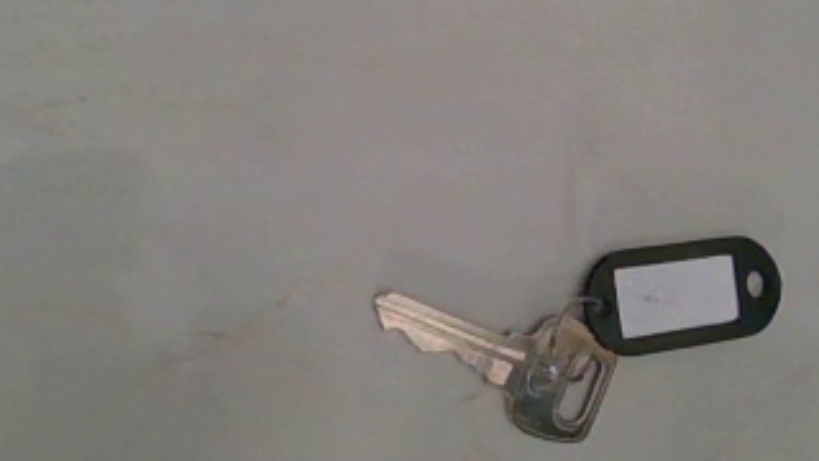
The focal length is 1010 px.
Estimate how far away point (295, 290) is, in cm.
18.6
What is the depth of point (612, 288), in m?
0.205
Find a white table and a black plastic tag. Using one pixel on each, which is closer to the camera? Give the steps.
White table: pixel (98, 16), depth ≈ 17.4 cm
Black plastic tag: pixel (630, 331), depth ≈ 20.6 cm
Comparison: 17.4 < 20.6
Closer to the camera: white table
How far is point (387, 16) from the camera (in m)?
0.191
